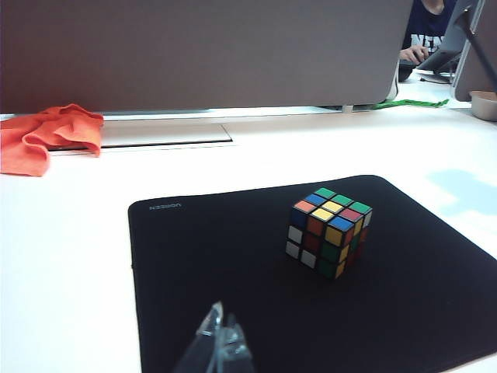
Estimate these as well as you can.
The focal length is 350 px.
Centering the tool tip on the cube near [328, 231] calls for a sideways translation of 0.07 metres right.
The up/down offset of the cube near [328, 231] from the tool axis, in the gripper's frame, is 0.11 metres down.
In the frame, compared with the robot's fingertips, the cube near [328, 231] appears higher.
